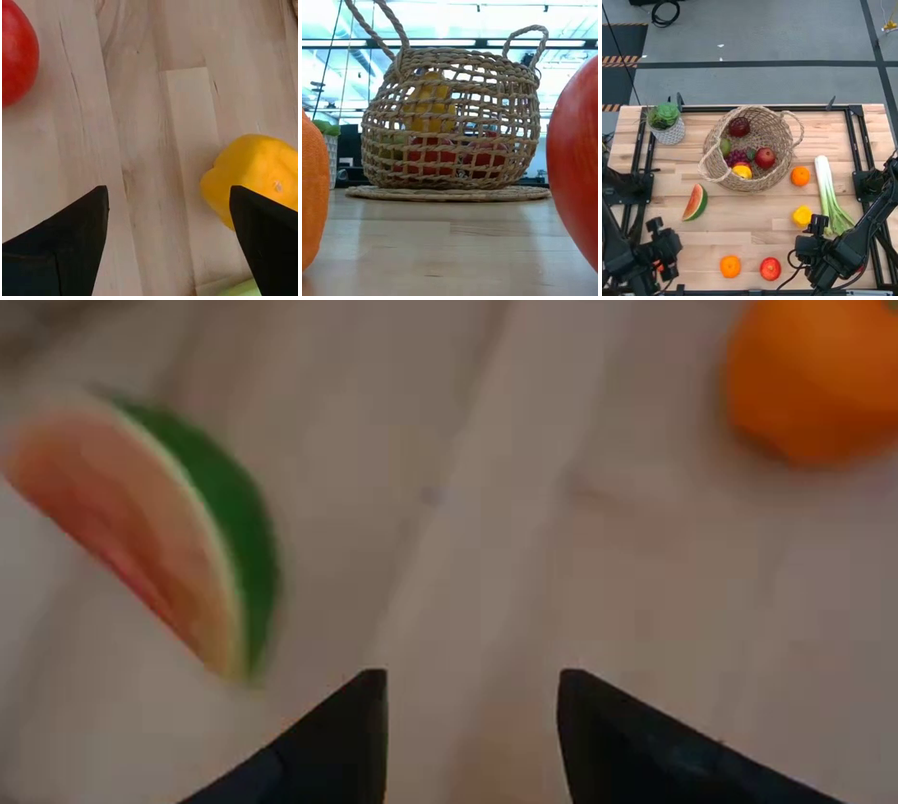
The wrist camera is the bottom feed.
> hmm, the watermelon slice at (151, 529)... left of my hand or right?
left
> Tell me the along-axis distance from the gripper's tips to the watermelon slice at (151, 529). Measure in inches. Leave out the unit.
5.2
